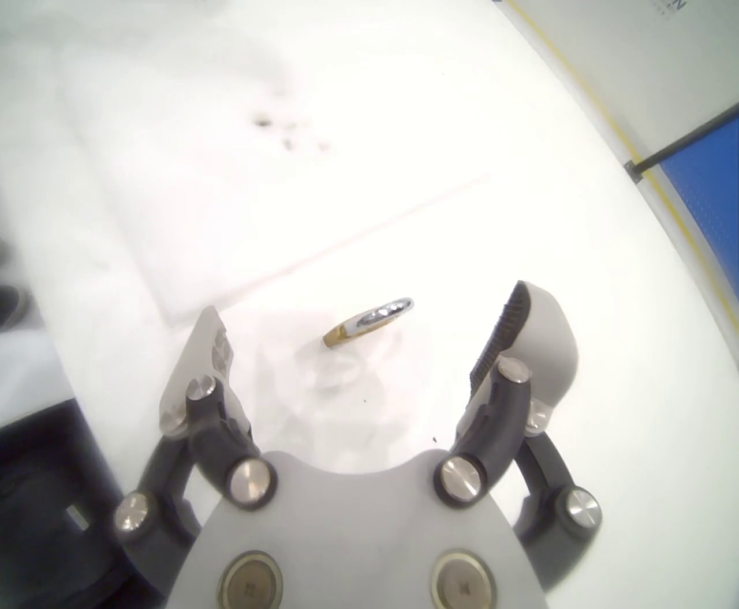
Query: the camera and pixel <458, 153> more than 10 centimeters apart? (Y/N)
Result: Y
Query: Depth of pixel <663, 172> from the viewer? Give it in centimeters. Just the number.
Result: 146.6
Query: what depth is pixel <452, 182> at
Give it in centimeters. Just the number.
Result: 25.2
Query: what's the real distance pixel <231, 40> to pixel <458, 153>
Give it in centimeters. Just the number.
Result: 22.4
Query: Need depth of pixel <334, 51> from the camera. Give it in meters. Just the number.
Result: 0.254
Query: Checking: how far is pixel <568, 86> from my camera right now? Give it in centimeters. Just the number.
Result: 159.6
